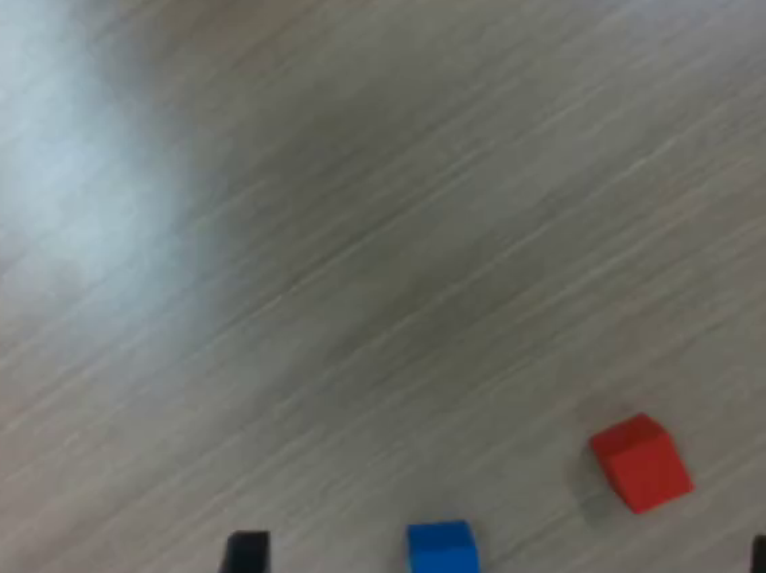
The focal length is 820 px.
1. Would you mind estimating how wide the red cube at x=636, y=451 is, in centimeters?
2.8cm.
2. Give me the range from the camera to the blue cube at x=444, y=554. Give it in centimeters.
31.8cm.
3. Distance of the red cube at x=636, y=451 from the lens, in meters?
0.316m.
